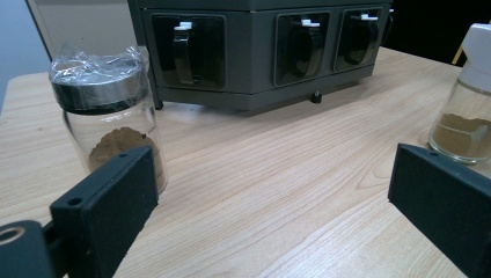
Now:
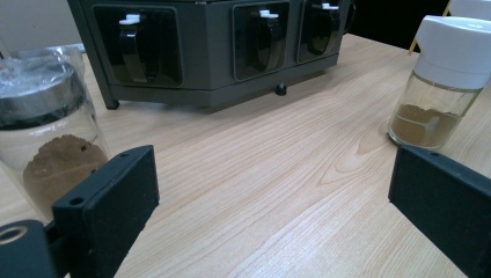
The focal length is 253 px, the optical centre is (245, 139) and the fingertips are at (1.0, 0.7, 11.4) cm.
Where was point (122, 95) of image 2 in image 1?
[167, 96]
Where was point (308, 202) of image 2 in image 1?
[347, 203]
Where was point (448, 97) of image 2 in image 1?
out of view
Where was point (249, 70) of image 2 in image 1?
[288, 76]
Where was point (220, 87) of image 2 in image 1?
[260, 91]
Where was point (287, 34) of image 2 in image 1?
[326, 43]
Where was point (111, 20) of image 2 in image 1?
[167, 26]
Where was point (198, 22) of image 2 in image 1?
[244, 29]
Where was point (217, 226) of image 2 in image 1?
[258, 220]
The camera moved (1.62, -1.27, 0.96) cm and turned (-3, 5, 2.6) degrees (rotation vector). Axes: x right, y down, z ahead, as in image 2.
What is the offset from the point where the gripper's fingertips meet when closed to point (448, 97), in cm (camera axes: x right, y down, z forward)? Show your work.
Match in image 1: out of view, so can't triangulate
Depth: about 22.6 cm
Right of the camera: about 18.4 cm
Down from the camera: about -3.8 cm
Offset = (right, down, depth) - fingertips = (18.4, -3.8, 22.6) - (1.0, 0.7, 11.4) = (17.4, -4.5, 11.2) cm
Between the fingers? no
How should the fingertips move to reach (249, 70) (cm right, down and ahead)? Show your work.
Match in image 1: (288, 76)
Lens distortion: small
Without the rotation = (288, 76) rotated by (3, -5, -2.6) degrees = (263, 61)
Parallax in x = 263 - 249 = 14 px
Pixels from centre = 263 - 245 = 18 px
Depth = (focal length * move right - pixels from centre * move ahead) / parallax = (253 * 1.62 - 18 * 0.96) / 14 = (409.86 - 17.28) / 14 = 392.58 / 14 = 28.0 cm
Right of the camera = (x - centre x) * depth / focal length = (249 - 245) * 28.0 / 253 = 0.4 cm
Down from the camera = (y - centre y) * depth / focal length = (70 - 139) * 28.0 / 253 = -7.6 cm
Offset = (right, down, depth) - fingertips = (0.4, -7.6, 28.0) - (1.0, 0.7, 11.4) = (-0.6, -8.3, 16.6) cm
Between the fingers? no
